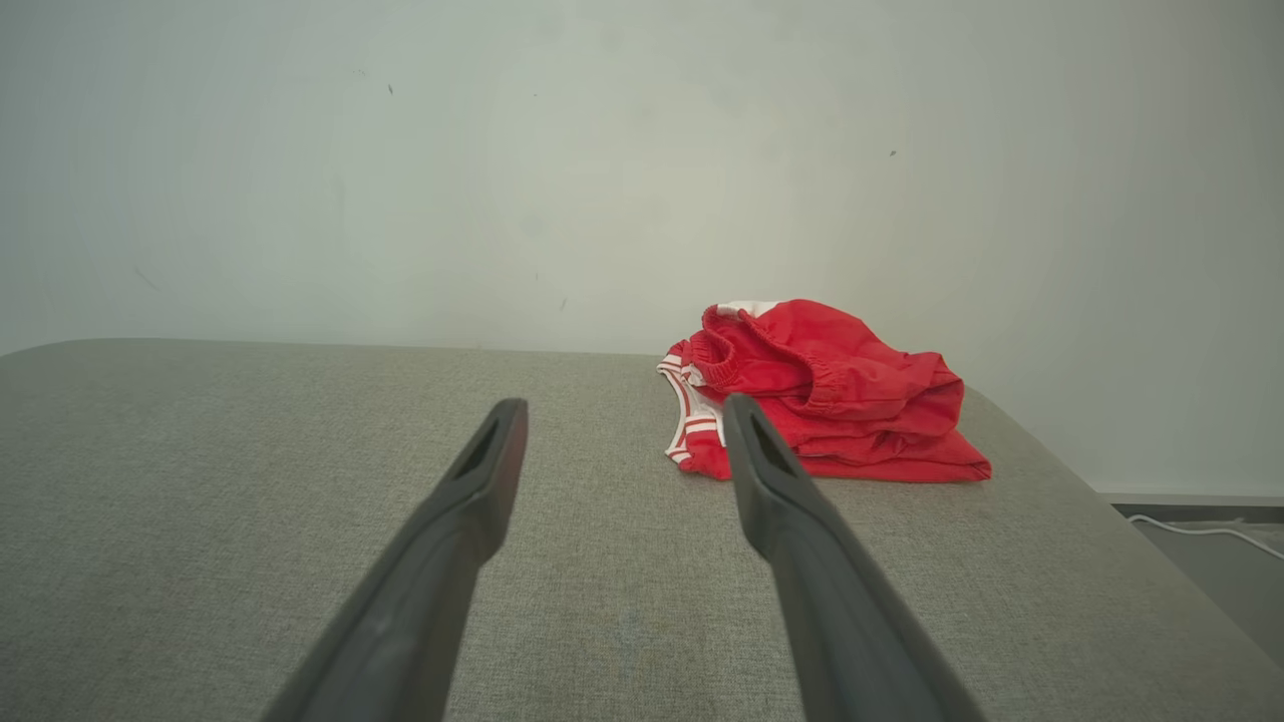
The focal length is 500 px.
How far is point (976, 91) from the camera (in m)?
0.495
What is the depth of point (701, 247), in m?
0.567
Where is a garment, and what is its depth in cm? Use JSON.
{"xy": [858, 399], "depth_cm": 30.2}
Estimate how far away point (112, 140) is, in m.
0.527
